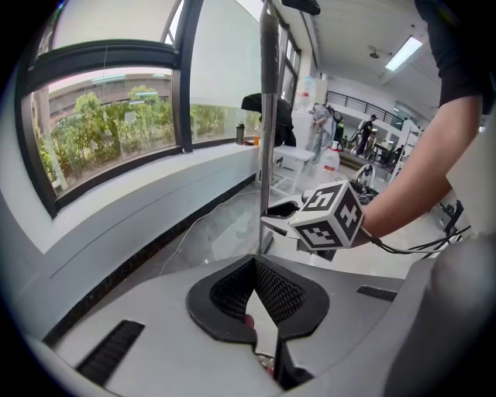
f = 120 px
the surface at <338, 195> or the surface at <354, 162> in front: The surface at <338, 195>
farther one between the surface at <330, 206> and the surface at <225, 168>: The surface at <225, 168>
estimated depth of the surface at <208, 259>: 55.5 centimetres
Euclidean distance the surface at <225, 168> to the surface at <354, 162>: 383.9 centimetres
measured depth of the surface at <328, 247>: 13.8 centimetres
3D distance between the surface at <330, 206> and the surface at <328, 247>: 6.3 centimetres
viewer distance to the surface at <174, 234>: 60.1 centimetres
